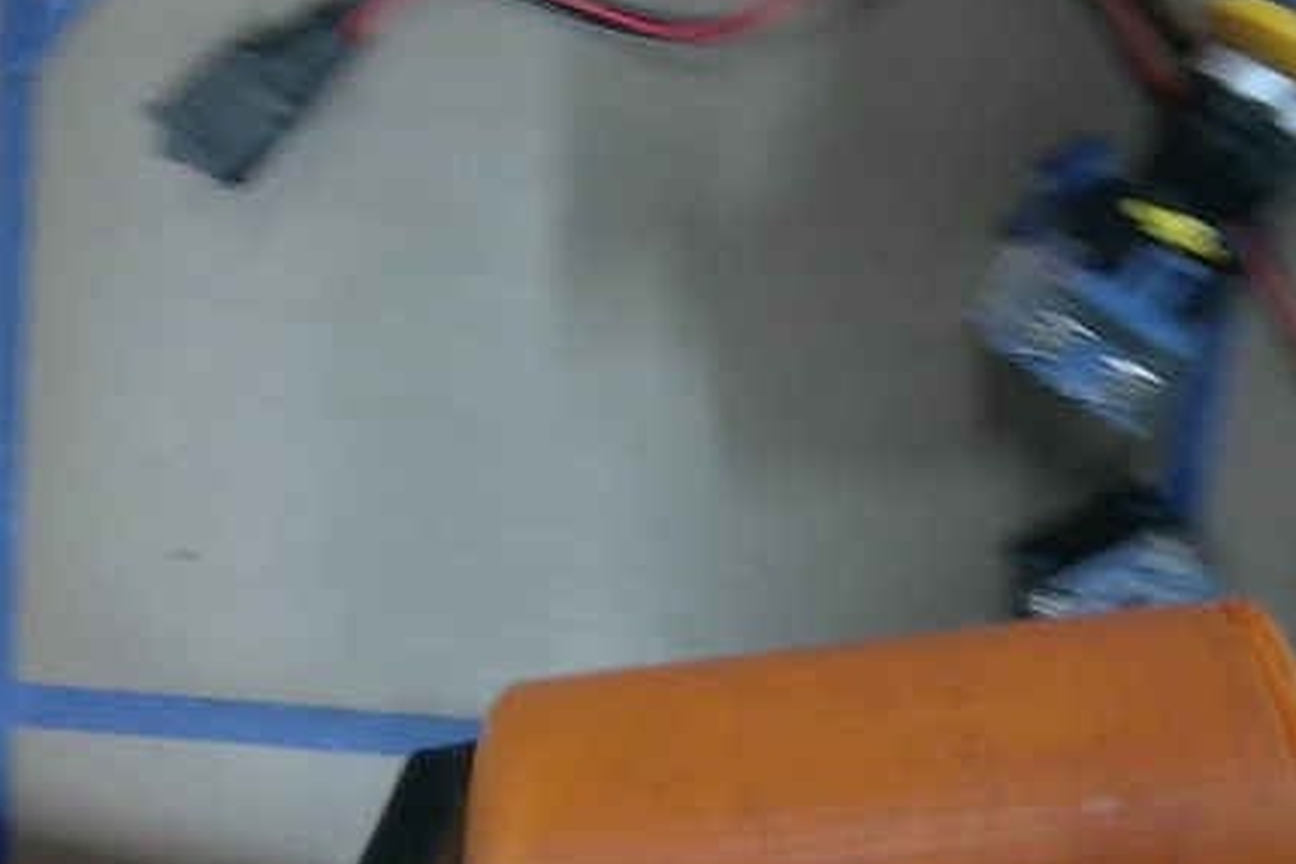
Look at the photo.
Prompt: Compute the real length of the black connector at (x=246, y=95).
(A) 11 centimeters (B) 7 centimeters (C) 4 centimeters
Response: C

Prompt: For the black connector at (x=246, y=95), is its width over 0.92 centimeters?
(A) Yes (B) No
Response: A

